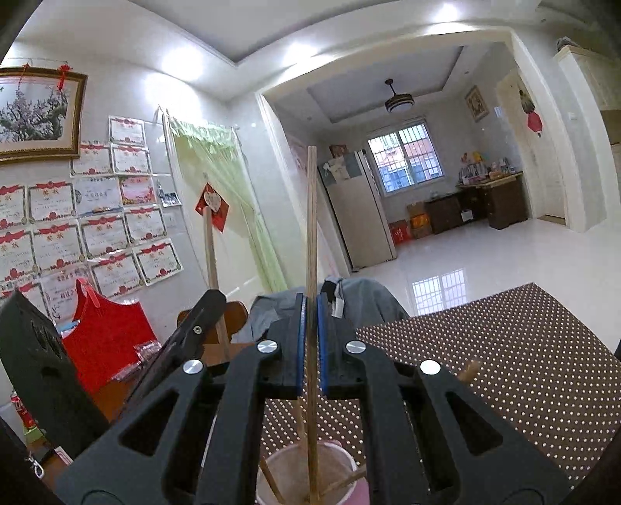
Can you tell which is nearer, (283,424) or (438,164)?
(283,424)

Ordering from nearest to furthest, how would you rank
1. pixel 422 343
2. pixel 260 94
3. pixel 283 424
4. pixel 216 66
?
pixel 283 424
pixel 422 343
pixel 216 66
pixel 260 94

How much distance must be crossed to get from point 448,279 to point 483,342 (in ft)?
6.87

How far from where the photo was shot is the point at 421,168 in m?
4.03

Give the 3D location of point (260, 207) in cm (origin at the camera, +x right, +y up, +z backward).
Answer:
(-47.4, 31.1, -223.1)

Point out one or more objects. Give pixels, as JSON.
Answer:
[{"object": "red bag", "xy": [105, 334]}, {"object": "pink cup", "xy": [351, 489]}]

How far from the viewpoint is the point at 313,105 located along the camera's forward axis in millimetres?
3047

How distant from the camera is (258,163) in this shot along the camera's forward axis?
217.1 centimetres

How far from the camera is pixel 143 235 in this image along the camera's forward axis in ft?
3.31

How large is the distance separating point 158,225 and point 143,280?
1.079 feet

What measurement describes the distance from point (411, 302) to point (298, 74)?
2381 millimetres

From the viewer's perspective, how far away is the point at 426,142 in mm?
3889

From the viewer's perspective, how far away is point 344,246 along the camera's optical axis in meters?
3.58

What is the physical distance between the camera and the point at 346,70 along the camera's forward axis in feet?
6.54

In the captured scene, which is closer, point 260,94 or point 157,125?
point 157,125

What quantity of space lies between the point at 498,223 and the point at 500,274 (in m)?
1.39

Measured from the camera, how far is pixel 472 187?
3.37 meters

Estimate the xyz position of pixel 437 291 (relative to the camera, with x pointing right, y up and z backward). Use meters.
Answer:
(1.174, -0.476, -1.965)
